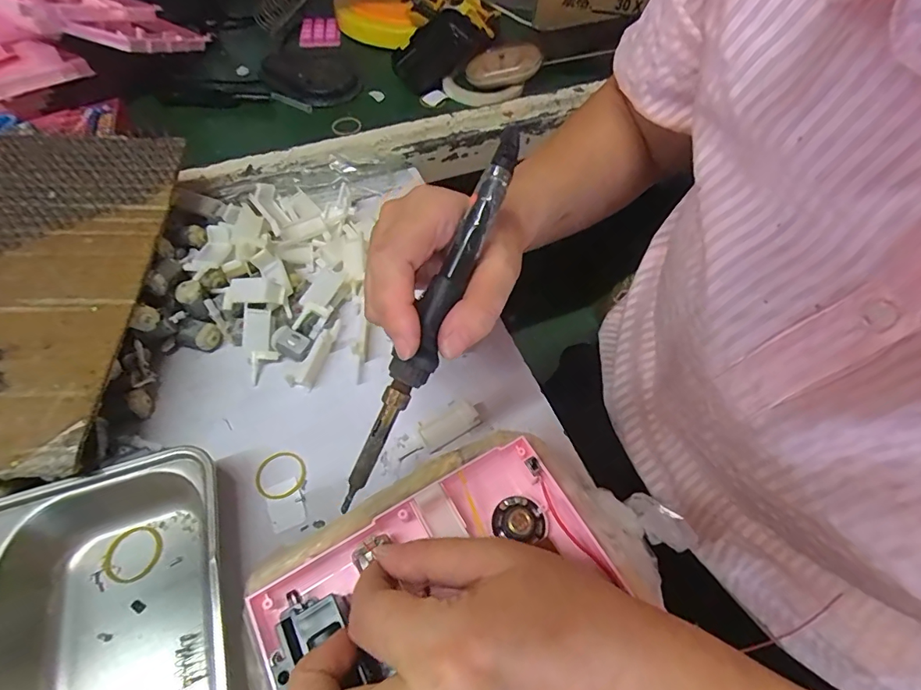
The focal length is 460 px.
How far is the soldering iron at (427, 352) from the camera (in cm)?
21.4
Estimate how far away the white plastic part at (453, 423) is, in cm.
30.9
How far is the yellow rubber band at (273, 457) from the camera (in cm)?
29.1
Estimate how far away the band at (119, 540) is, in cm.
26.3
